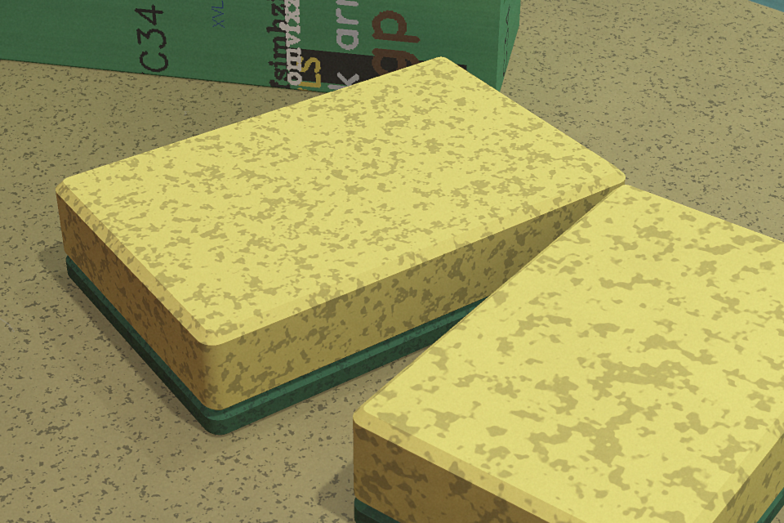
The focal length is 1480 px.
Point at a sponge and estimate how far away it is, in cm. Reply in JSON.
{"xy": [321, 234], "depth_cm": 32.6}
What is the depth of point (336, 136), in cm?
36.1
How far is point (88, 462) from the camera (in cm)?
30.5
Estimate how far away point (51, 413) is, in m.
0.317
